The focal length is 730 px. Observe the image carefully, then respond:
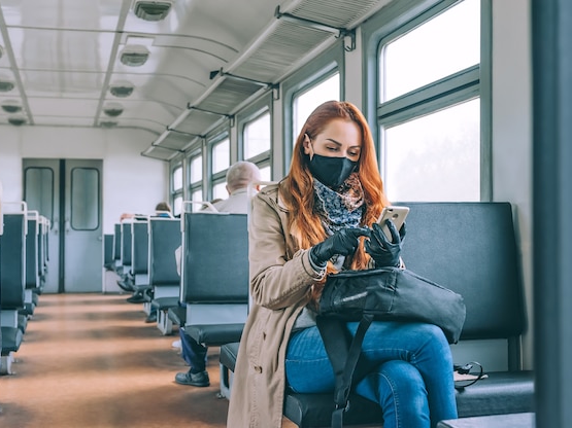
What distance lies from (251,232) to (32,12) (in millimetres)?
4850

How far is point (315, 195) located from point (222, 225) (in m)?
1.80

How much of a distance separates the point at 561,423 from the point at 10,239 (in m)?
3.85

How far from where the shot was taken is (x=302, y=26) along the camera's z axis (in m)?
4.79

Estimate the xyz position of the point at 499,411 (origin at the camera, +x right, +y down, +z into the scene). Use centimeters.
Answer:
(65, 61, 224)

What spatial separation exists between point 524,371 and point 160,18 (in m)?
4.58

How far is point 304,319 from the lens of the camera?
2095mm

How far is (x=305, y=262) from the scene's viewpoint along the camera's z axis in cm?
198

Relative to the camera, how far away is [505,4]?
308cm

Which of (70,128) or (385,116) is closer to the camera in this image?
(385,116)

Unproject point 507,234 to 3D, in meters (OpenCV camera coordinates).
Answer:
(0.86, 0.08, 2.82)

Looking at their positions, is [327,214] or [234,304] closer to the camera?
[327,214]

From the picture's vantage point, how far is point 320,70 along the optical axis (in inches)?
218

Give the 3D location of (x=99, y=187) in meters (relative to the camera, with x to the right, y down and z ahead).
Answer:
(-3.02, -0.42, 11.86)

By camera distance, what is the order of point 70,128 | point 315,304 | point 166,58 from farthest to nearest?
point 70,128, point 166,58, point 315,304

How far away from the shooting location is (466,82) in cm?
345

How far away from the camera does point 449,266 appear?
8.89ft

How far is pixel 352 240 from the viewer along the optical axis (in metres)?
1.92

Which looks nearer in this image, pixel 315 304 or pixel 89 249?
pixel 315 304

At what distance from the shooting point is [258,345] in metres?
2.16

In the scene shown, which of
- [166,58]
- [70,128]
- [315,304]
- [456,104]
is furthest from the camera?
[70,128]

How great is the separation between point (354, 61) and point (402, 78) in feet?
1.89

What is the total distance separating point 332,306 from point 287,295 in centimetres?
14
